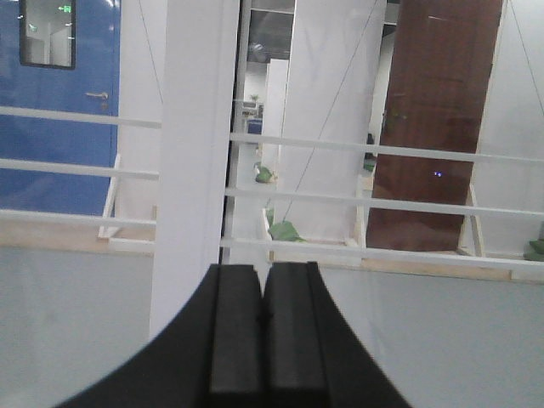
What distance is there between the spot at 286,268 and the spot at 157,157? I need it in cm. about 41.8 cm
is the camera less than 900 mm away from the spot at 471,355 yes
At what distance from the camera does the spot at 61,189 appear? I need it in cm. about 53.6 cm
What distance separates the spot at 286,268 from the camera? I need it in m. about 0.106 m
